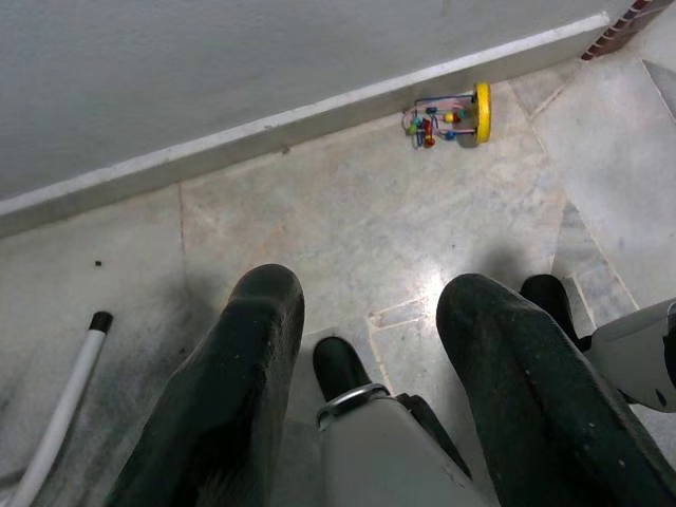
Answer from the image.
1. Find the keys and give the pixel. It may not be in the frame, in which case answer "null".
null
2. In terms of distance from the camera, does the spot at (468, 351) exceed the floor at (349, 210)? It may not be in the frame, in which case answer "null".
nope
